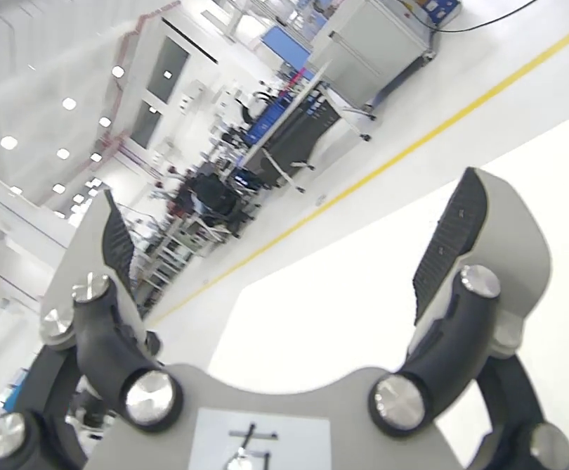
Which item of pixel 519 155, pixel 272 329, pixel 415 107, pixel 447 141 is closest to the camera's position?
pixel 519 155

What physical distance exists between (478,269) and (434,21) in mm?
3809

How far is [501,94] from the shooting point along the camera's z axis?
1.671 m

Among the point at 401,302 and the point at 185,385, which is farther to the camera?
the point at 401,302

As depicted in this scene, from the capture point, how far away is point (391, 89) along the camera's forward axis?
3.062m

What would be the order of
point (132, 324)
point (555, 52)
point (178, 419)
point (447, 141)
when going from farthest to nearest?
point (447, 141) → point (555, 52) → point (132, 324) → point (178, 419)

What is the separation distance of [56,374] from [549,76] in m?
2.007

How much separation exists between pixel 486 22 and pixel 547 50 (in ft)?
2.868

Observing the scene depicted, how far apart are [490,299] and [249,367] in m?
0.705

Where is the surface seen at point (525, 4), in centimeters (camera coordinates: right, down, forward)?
(150.8, -139.8, 185.4)

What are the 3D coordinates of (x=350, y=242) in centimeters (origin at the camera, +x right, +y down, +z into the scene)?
(12.7, 0.9, 64.5)

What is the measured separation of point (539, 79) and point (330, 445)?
6.611 ft

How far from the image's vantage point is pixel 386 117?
2.780 meters

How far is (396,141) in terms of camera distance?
241.3 cm

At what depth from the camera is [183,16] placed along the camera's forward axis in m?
4.538

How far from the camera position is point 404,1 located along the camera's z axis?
114.85 inches

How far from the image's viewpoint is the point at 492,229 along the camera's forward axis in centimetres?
8.7

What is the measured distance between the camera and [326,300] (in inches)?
24.32

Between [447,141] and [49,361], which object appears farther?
[447,141]

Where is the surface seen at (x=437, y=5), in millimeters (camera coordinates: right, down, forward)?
(1481, -2151, 2869)

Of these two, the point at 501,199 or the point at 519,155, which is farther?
the point at 519,155

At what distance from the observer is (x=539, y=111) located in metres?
1.412
